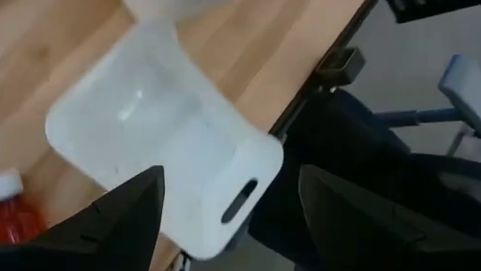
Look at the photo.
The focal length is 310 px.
Say the white cap near (2, 185) is blown leftward. Does it drift toward the edge or the middle of the image? -> the edge
If the gripper pushed the white cap near (2, 185) sideways away from itself, which way would the white cap near (2, 185) slide, left or right, from the camera's view? -> left
